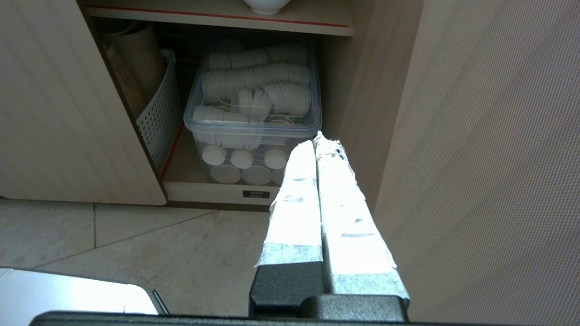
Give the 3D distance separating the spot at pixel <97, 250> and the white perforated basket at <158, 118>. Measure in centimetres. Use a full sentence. distance from the spot at pixel <97, 250> to the white perforated basket at <158, 118> is roughly 37.3 cm
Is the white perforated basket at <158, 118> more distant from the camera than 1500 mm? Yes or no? no
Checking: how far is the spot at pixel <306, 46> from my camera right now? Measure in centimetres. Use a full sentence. In camera coordinates, the spot at pixel <306, 46> has a depth of 88.3 cm.
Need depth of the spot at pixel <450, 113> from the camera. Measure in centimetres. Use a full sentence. The range from the camera to the spot at pixel <450, 113> is 24.9 cm.
